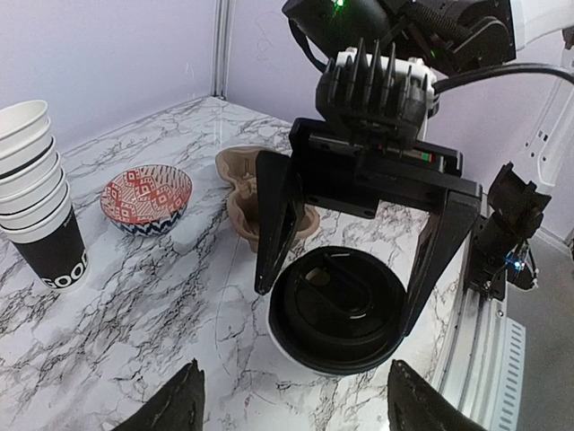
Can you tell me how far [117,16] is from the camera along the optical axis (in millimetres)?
449

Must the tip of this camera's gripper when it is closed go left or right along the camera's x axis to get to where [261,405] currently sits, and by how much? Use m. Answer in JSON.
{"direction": "left", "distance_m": 0.028}

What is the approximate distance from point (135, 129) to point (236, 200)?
37.5 centimetres

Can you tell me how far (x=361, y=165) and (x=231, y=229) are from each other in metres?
0.263

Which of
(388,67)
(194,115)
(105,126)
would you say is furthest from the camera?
(194,115)

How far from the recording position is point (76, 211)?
37.0 cm

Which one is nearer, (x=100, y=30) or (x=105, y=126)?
(x=100, y=30)

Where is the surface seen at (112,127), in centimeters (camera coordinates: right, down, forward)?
(-40.5, -21.2, 57.7)

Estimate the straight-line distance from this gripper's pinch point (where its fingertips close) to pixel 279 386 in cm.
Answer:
18.1

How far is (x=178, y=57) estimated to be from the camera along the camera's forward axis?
0.649m

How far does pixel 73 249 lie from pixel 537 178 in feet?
1.798

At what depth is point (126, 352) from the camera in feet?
0.795

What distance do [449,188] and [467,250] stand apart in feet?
1.142

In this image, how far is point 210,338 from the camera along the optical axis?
0.272 m

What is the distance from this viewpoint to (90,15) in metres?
0.399

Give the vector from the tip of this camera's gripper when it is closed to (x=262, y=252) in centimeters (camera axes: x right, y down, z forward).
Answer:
(-1.8, -3.6, 7.3)

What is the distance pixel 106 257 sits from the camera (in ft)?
1.054

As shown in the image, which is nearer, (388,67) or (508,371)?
(388,67)

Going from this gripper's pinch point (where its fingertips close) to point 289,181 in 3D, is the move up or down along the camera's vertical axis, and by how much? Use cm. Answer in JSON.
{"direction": "up", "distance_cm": 7.6}

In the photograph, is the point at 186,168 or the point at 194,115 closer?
the point at 186,168

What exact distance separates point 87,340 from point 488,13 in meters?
0.443

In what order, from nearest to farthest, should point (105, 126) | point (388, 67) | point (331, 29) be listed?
point (388, 67)
point (331, 29)
point (105, 126)

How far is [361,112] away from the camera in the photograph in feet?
0.294

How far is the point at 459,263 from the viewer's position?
397mm

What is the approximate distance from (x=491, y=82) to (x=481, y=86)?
0.077ft

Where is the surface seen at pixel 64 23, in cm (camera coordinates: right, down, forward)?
(-42.0, -36.2, 36.3)

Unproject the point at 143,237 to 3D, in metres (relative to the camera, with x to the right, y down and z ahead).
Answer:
(-0.191, 0.020, 0.354)
